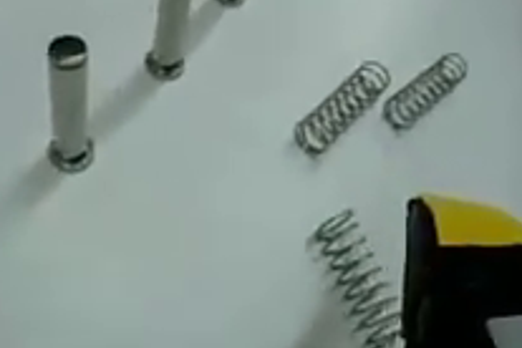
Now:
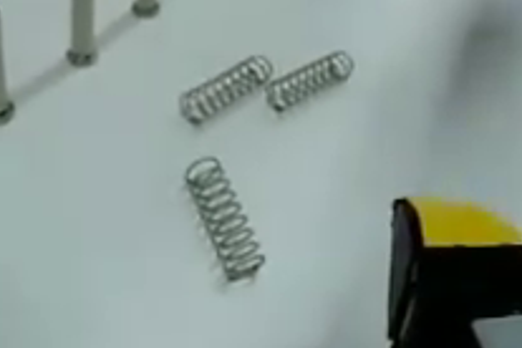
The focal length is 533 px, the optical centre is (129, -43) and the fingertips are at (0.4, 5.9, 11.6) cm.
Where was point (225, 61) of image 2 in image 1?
[336, 73]
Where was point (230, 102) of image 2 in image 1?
[346, 123]
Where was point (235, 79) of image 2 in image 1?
[348, 93]
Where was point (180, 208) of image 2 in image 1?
[308, 265]
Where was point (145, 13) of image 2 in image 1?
[229, 0]
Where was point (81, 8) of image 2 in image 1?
[172, 14]
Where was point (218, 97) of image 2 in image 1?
[331, 118]
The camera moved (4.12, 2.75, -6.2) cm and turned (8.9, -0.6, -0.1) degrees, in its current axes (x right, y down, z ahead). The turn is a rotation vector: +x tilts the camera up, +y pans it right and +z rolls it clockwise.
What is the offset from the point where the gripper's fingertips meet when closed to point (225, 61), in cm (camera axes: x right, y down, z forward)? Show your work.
Same point in image 1: (336, 73)
Lens distortion: significant, but it mostly cancels in the depth
With the camera's turn undone = (336, 73) rotated by (-8.9, 0.6, 0.1) degrees = (352, 165)
Shift in x = 352 - 225 = 127 px
Pixels from centre = 352 - 129 = 223 px
Depth = (focal length × move right - pixels from centre × move ahead) / shift = (533 × 4.12 - 223 × (-6.2)) / 127 = (2195.96 - (-1382.6)) / 127 = 3578.56 / 127 = 28.2 cm
Right of the camera ≈ 5.2 cm
Down from the camera ≈ 5.7 cm
From the fingertips = (right, down, depth) - fingertips = (5.2, 5.7, 28.2) - (0.4, 5.9, 11.6) = (4.8, -0.2, 16.6) cm
Between the fingers? no
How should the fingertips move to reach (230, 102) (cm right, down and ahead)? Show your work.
Same point in image 1: (346, 123)
Lens distortion: too large to triangulate
Depth ≈ 24.7 cm
Right of the camera ≈ 4.9 cm
Down from the camera ≈ 7.0 cm
From the fingertips = (right, down, depth) - fingertips = (4.9, 7.0, 24.7) - (0.4, 5.9, 11.6) = (4.5, 1.1, 13.1) cm
Between the fingers? no
